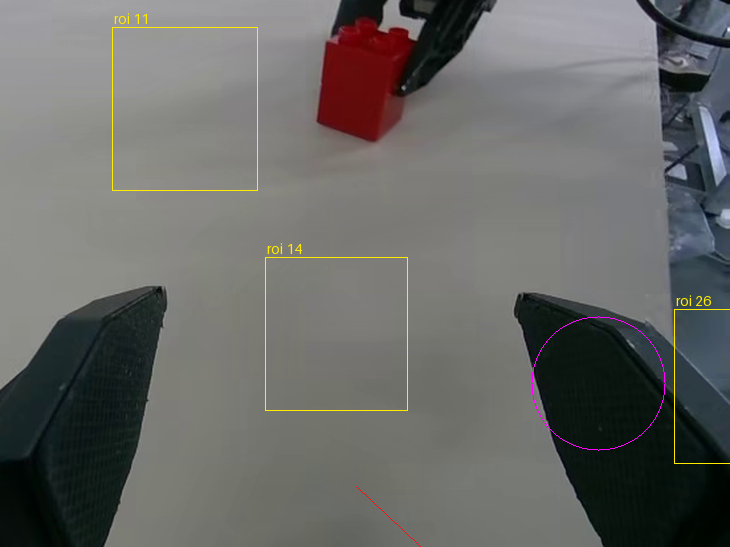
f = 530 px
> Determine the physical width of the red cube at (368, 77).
0.037 metres
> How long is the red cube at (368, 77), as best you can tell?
0.053 metres
